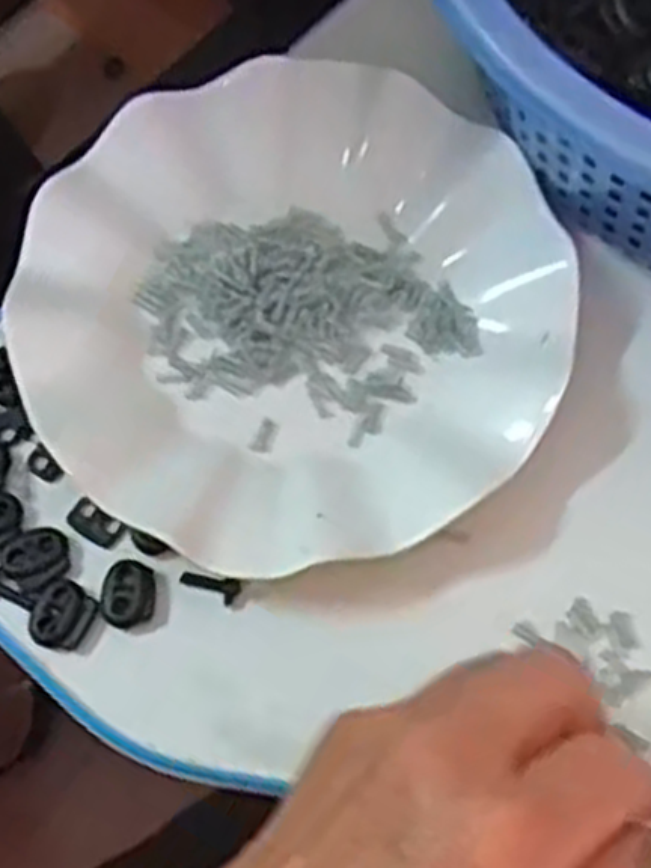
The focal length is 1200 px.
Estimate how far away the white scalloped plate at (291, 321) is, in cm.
40.3
